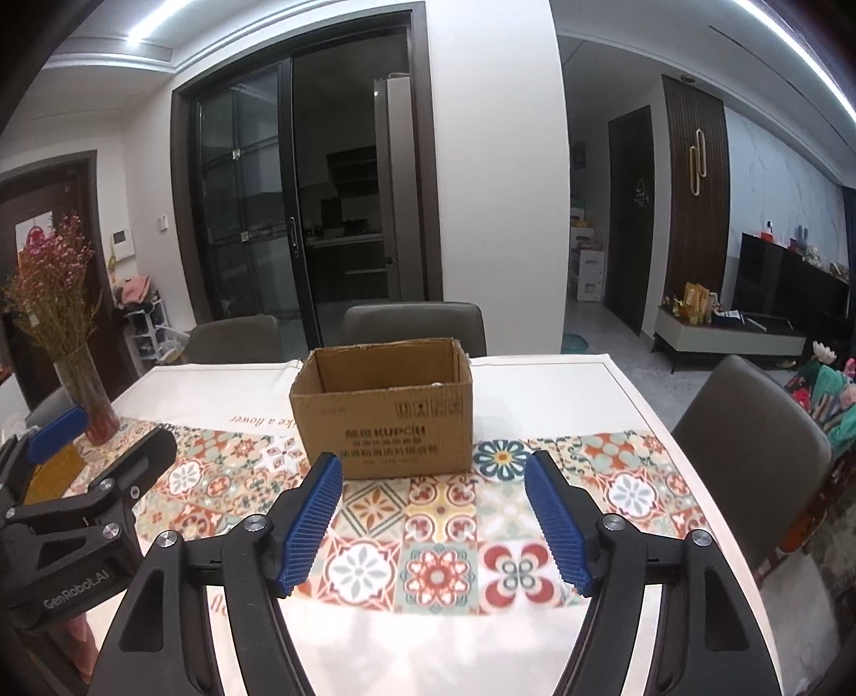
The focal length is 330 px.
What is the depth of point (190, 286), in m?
1.59
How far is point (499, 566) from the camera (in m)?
0.32
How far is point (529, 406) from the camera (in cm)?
59.6
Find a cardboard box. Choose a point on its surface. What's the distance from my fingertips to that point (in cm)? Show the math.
Where the fingertips would meet: pixel (436, 459), depth ≈ 12.9 cm
Cardboard box: pixel (388, 407), depth ≈ 39.5 cm
Ahead = object depth - fingertip depth = 39.5 - 12.9 = 26.6 cm
Right of the fingertips ≈ -5.6 cm
Down from the fingertips ≈ 1.0 cm
Straight-line distance = sqrt(ahead^2 + right^2 + down^2) = sqrt(26.6^2 + (-5.6)^2 + 1.0^2) = 27.2 cm
